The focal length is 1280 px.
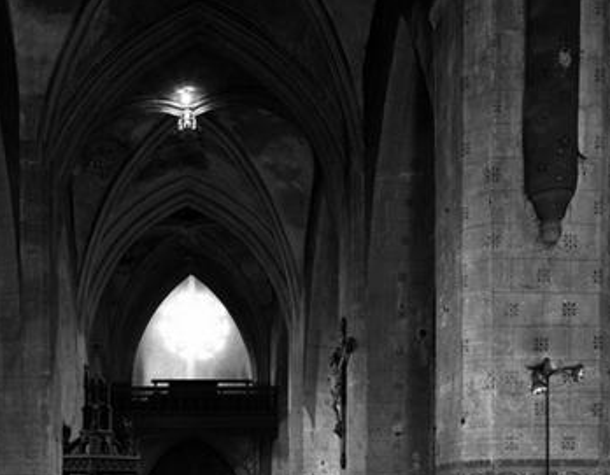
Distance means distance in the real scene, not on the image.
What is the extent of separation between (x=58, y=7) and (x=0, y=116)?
1.84 metres

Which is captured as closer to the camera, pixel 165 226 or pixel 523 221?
pixel 523 221

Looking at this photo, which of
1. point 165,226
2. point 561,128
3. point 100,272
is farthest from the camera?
point 165,226

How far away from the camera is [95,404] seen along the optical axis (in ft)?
82.9

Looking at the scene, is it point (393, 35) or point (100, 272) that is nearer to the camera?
point (393, 35)

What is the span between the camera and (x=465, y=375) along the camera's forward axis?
11.0 metres

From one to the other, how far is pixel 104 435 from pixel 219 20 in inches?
339

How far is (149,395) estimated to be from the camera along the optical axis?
37443 millimetres

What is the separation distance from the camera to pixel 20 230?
19488 millimetres

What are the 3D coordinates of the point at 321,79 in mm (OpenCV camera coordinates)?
(249, -2438, 19990)

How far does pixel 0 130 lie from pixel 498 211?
9362 mm

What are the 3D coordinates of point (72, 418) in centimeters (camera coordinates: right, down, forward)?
(-493, 384, 2697)

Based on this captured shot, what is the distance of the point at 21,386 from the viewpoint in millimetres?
19677

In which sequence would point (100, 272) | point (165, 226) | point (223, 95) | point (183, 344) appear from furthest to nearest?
point (183, 344) → point (165, 226) → point (100, 272) → point (223, 95)

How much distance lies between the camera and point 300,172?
27.2 m

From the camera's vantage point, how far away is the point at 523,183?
11.0 meters

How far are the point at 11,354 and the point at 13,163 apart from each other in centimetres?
303

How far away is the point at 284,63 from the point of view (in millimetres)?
20413

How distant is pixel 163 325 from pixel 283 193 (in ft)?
51.7

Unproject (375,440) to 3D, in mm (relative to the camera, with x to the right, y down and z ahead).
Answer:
(1023, 2955, 18788)

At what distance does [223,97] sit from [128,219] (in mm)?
6715

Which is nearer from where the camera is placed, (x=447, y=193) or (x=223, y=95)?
(x=447, y=193)

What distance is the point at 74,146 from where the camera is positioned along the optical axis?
67.3ft
